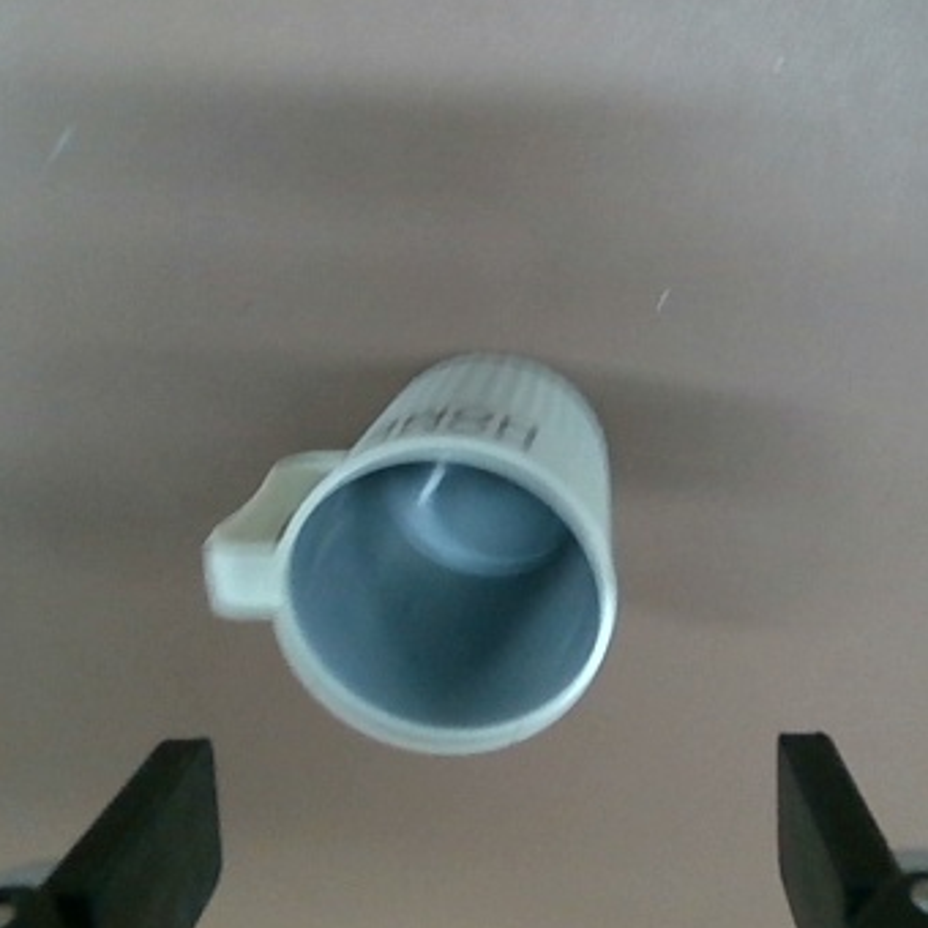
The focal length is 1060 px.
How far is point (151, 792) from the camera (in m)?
0.133
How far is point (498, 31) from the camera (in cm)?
31.3
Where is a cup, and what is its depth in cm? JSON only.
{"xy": [432, 574], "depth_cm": 33.2}
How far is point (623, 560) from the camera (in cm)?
35.5
